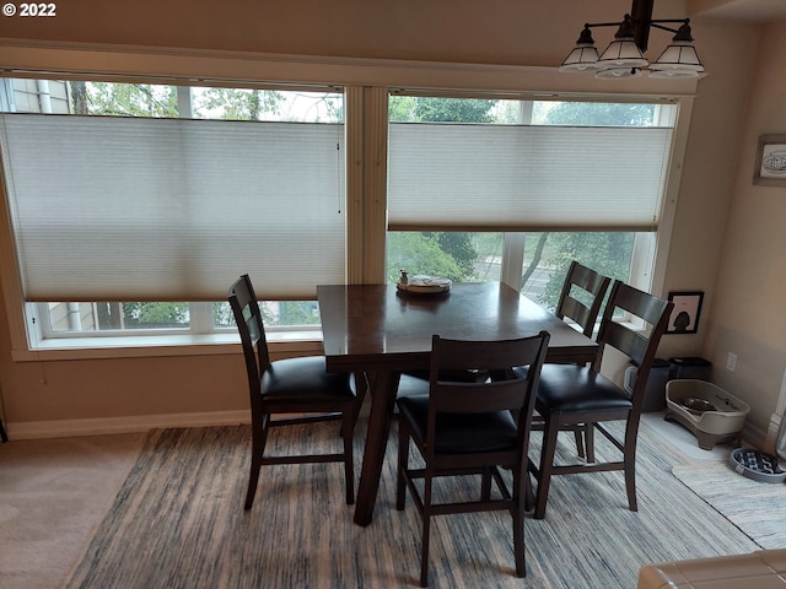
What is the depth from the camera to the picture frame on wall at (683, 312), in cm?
338.1
